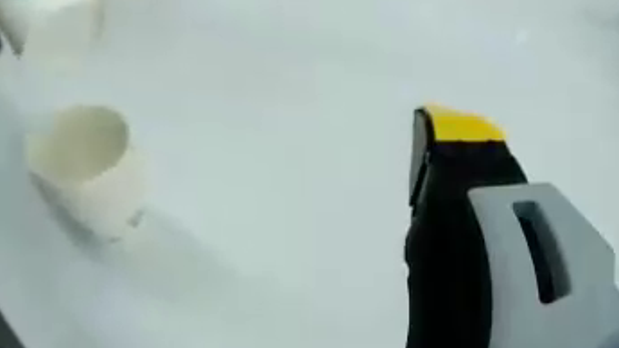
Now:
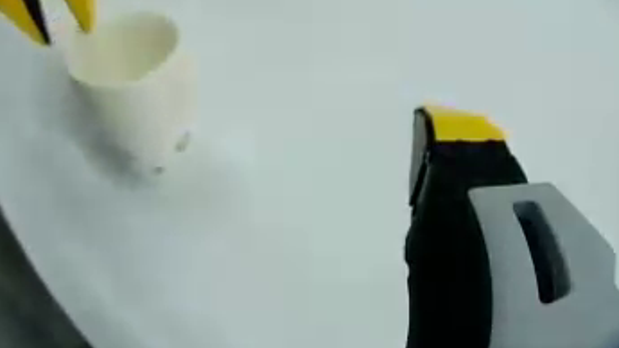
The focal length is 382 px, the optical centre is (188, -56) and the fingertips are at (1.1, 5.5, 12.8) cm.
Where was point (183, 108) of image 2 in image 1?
[140, 194]
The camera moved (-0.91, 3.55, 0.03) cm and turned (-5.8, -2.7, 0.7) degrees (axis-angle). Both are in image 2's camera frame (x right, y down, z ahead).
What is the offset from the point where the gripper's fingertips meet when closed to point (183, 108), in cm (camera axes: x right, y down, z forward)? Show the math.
Same point in image 1: (140, 194)
Lens distortion: too large to triangulate
Depth ≈ 22.2 cm
Right of the camera ≈ -0.3 cm
Down from the camera ≈ 10.2 cm
Offset = (right, down, depth) - fingertips = (-0.3, 10.2, 22.2) - (1.1, 5.5, 12.8) = (-1.4, 4.7, 9.4) cm
Is that point where the fingertips would close? no
